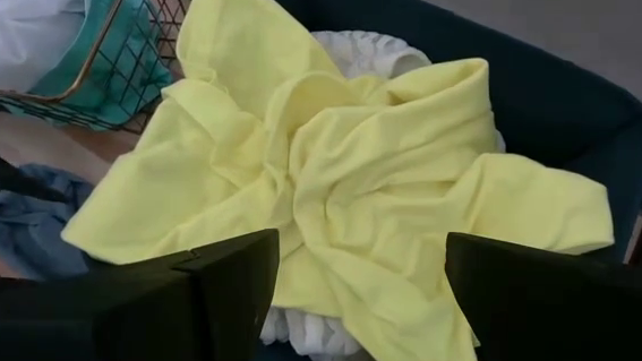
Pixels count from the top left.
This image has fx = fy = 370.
1. Which is closer to where the photo was taken from, pixel (404, 127) or pixel (31, 148)?
Pixel (404, 127) is nearer.
2. Which is closer to where the photo was taken from, pixel (199, 37) or pixel (597, 17)?
Pixel (199, 37) is nearer.
3. What is the direct line distance between pixel (597, 17) and pixel (199, 37)? I need it in m.
I'd say 1.484 metres.
4. depth of pixel (630, 215)
I need it in m.
That's 0.210 metres.
5. What's the distance to pixel (442, 174) from the camera position? I need it in m.
That's 0.238 metres.
